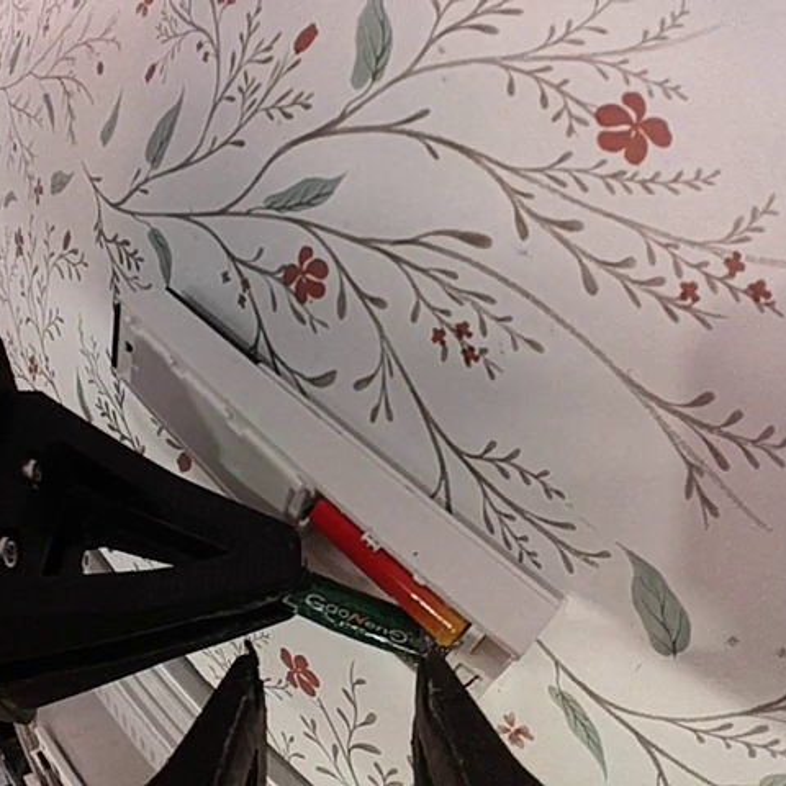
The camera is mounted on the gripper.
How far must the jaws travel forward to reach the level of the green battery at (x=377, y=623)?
1.9 centimeters
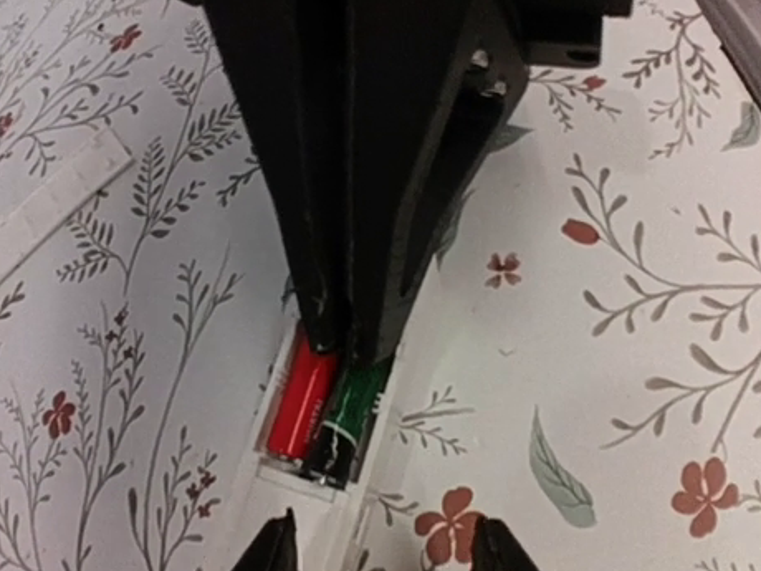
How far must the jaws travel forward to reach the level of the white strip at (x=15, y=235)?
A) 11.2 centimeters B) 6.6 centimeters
A
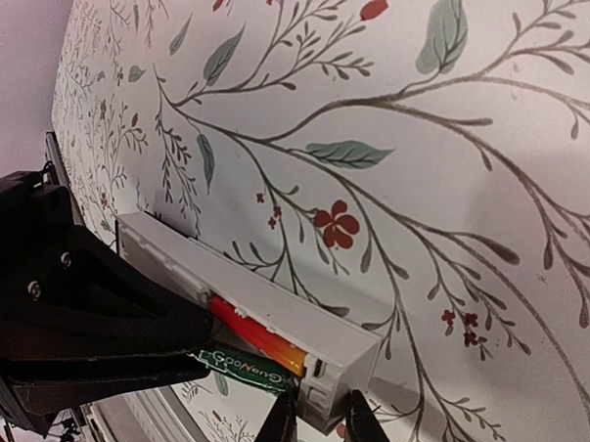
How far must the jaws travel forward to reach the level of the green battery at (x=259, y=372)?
0.7 centimeters
